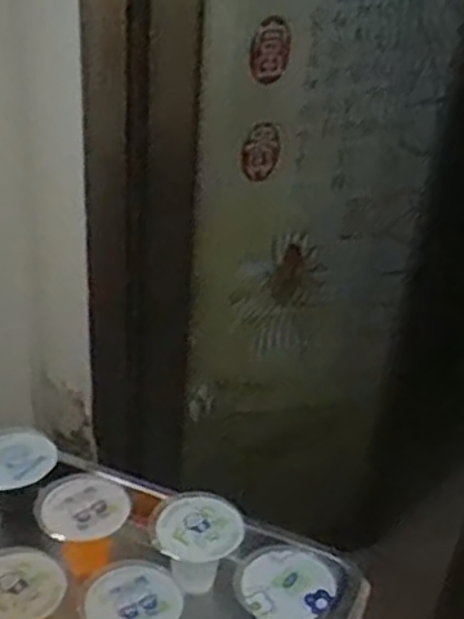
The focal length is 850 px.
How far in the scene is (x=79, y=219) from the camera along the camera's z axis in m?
1.339

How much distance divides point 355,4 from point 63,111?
43.9cm

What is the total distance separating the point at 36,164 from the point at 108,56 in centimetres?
20.6

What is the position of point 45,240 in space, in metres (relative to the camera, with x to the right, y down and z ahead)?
(-0.297, -0.108, 1.363)

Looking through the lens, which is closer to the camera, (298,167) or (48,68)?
(48,68)

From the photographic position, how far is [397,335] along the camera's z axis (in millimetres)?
1620

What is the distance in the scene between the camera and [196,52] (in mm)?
1282

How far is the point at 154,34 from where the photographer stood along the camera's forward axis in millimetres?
1215

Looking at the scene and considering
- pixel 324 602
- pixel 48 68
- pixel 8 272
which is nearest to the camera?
pixel 324 602

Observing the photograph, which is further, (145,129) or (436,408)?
(436,408)

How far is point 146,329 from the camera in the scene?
148.4 cm

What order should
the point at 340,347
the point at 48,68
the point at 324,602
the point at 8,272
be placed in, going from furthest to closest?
the point at 340,347, the point at 8,272, the point at 48,68, the point at 324,602

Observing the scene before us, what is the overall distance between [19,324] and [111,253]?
20.0cm

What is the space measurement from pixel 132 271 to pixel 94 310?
9.0cm

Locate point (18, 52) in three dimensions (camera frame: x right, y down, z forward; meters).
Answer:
(-0.298, -0.356, 1.221)

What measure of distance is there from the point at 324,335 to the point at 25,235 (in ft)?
1.944

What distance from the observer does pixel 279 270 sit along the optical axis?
5.008 feet

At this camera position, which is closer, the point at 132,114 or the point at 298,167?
the point at 132,114

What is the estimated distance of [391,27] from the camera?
52.12 inches

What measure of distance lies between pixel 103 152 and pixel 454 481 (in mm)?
1129

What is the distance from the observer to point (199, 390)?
1601mm

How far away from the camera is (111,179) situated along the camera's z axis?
132.4 centimetres

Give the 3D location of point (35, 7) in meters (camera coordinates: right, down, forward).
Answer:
(-0.261, -0.398, 1.169)
